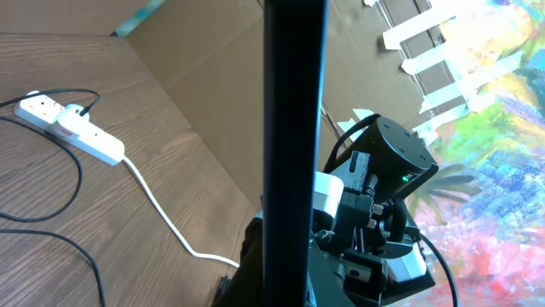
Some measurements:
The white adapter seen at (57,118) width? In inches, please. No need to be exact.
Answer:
About 3 inches
